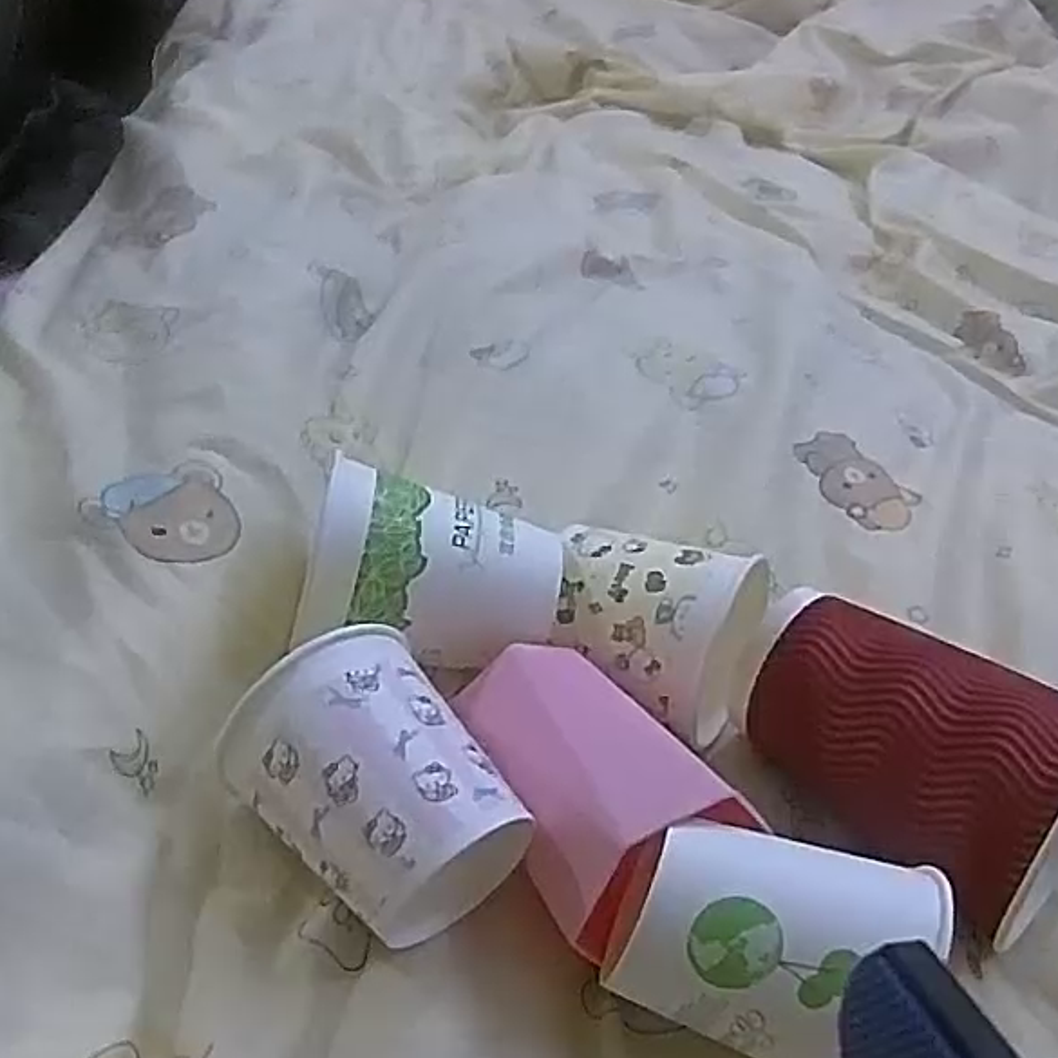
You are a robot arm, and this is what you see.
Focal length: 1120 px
The segment joining the white paper cup at (776,952) and the red ribbed cup at (930,744) has a length of four inches.
Of the green-banded cup at (442,563) and the pink cup at (586,780), the one sitting further away is the green-banded cup.
In the real scene, the spotted cup at (659,617) and the white cartoon-print cup at (378,798) are separated by five inches, point to point.
The distance from the green-banded cup at (442,563) to the pink cup at (586,780) is four inches.
Comparing the spotted cup at (659,617) with the white paper cup at (776,952), the nearer to the camera is the white paper cup.
The white cartoon-print cup at (378,798) measures two inches across.
